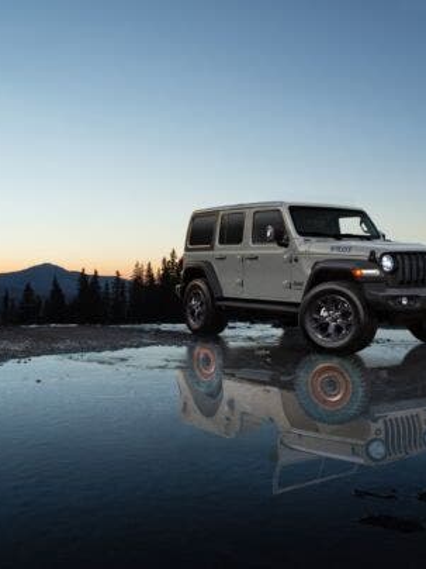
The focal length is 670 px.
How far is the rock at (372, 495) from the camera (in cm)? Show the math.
Opposite edges: (352, 493), (397, 497)
True span ≈ 23.3 cm
Span in the image = √((397 − 352)² + (497 − 493)²) = 45 px
Depth = focal length × true span / span in the image = 670 × 23.3 / 45 = 346.9 cm
